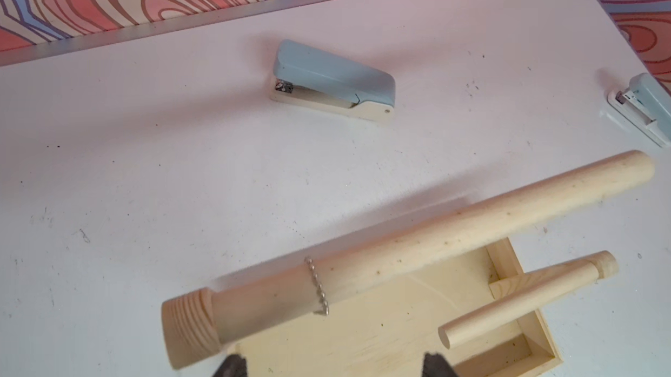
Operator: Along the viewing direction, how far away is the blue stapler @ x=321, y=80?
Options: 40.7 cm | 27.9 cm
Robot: 40.7 cm
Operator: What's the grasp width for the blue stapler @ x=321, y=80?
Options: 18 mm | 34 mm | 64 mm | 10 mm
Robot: 64 mm
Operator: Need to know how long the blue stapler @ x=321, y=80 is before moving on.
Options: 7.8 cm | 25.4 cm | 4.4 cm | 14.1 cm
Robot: 14.1 cm
